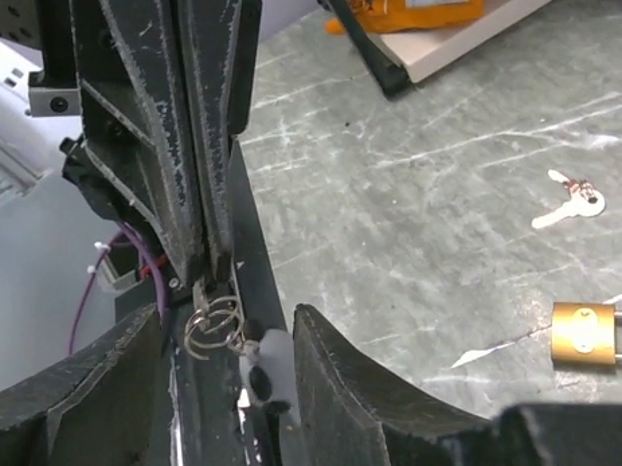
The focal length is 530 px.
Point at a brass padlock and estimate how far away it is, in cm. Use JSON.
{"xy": [583, 327], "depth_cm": 29.9}
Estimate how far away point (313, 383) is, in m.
0.105
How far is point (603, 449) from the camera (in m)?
0.032
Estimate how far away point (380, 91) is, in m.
0.518
